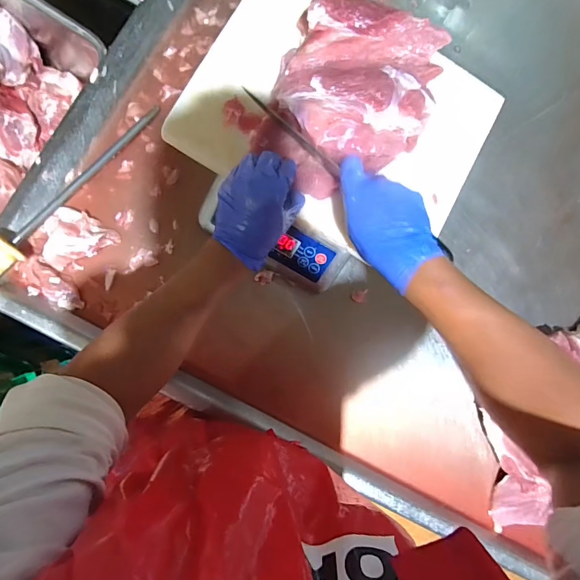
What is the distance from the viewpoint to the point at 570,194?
2.341 feet

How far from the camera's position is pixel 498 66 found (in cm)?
72.1

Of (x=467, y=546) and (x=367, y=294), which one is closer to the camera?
(x=467, y=546)

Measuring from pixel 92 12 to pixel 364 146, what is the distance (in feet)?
2.600

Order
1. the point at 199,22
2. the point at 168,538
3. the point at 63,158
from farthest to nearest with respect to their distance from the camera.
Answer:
the point at 199,22 > the point at 63,158 > the point at 168,538

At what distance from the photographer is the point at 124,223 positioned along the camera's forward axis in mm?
556

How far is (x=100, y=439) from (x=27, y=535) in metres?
0.090

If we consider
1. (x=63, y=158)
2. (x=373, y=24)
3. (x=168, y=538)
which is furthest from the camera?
(x=63, y=158)

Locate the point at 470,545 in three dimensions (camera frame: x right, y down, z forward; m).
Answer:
(0.104, 0.150, 0.217)

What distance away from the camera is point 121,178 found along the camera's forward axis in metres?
0.563

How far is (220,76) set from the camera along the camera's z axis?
0.459 metres

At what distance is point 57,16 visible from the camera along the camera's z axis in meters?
0.672

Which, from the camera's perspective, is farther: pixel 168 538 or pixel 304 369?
pixel 304 369

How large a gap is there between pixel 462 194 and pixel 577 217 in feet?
0.744

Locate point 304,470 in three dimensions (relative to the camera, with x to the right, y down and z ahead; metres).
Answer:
(0.013, 0.176, 0.356)

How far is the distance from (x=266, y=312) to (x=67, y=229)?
31.7 centimetres

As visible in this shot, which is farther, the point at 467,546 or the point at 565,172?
the point at 565,172

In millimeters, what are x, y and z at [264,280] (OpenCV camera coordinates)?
(-43, -14, 591)

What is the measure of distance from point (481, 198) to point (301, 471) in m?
0.575

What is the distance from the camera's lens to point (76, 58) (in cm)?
89.3

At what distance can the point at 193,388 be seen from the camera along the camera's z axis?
21.67 inches

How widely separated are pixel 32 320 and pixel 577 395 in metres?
0.622

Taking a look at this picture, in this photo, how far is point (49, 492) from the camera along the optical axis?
0.736ft
